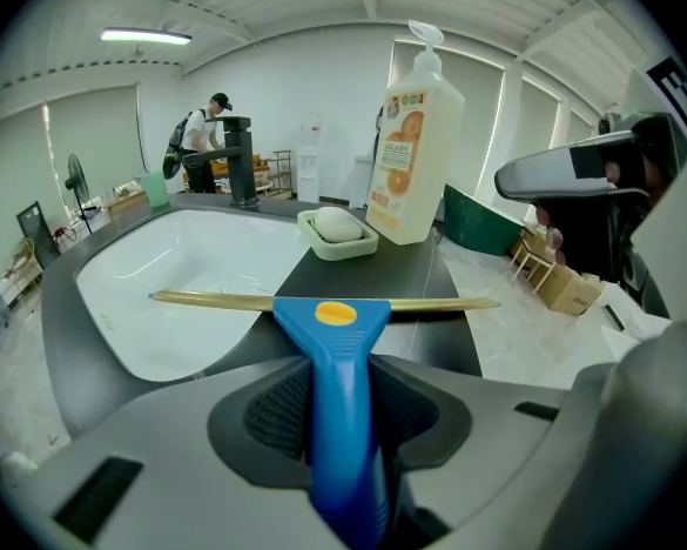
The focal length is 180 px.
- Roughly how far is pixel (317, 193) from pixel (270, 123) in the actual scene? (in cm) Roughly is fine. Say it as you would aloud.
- one hundred sixty-three centimetres
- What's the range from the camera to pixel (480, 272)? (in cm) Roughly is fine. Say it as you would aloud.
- one hundred seventy-nine centimetres
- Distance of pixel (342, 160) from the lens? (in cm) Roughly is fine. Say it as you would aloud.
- two hundred fifty-two centimetres
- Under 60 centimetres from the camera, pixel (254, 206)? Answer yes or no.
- yes
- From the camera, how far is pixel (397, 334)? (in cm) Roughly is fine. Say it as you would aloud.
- fourteen centimetres
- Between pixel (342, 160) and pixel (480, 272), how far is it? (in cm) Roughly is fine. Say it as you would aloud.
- two hundred fifty-one centimetres
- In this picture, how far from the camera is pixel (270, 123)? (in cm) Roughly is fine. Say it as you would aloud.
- two hundred thirty-four centimetres
